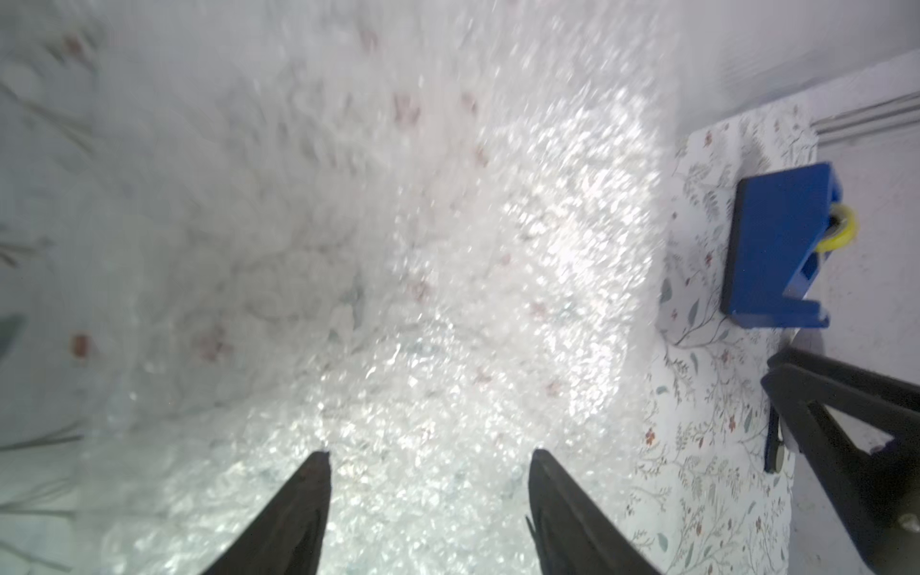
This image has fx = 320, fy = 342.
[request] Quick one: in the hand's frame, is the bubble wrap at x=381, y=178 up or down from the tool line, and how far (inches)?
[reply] 2.5 inches up
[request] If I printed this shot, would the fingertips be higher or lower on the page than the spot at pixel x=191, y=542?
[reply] higher
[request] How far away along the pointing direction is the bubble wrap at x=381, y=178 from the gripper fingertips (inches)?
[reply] 3.0 inches
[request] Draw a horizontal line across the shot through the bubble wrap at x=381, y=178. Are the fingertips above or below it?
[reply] below
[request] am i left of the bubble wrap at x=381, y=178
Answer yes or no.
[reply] no
